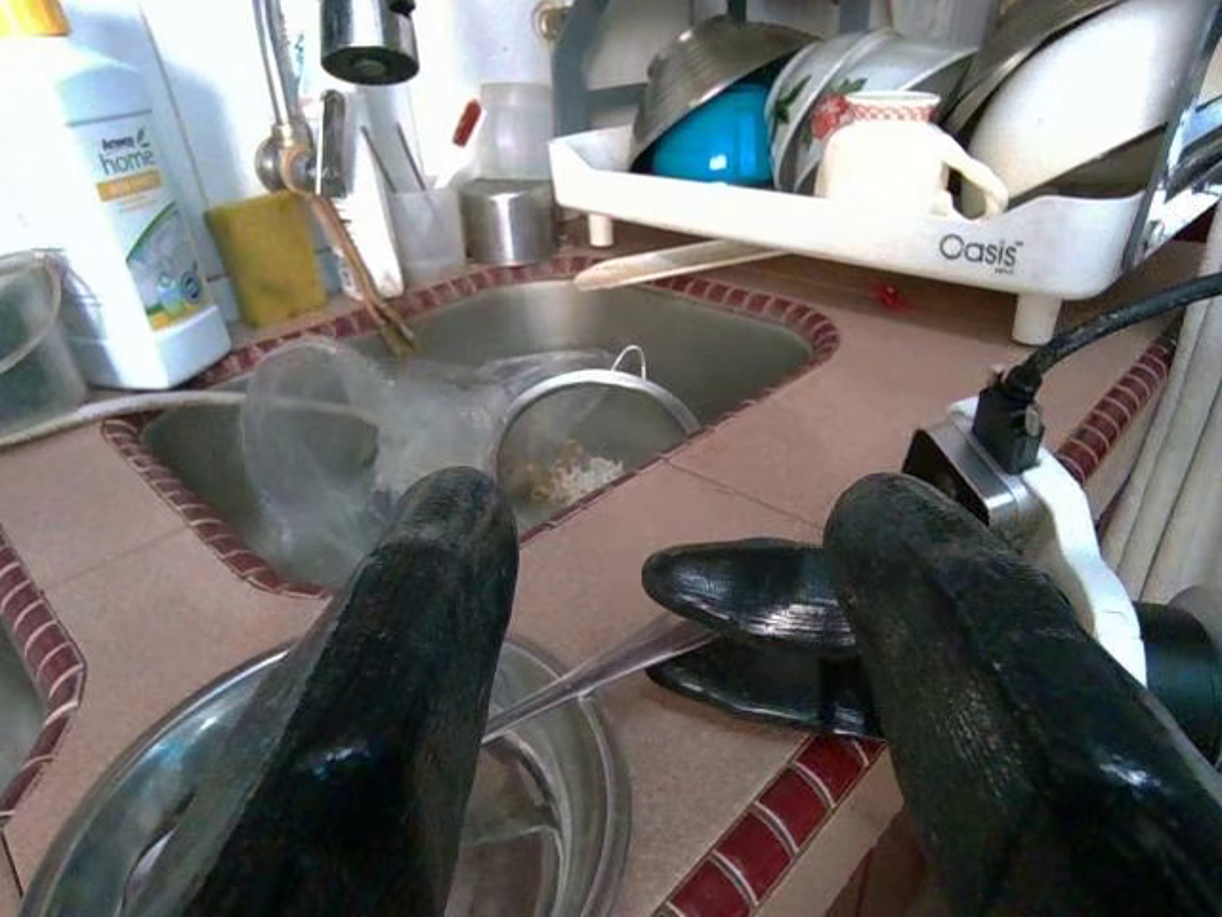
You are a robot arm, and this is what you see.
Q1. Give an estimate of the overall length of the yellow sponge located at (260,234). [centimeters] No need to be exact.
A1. About 9 cm, I think.

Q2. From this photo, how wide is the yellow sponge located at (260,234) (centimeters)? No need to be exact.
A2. Something like 6 cm.

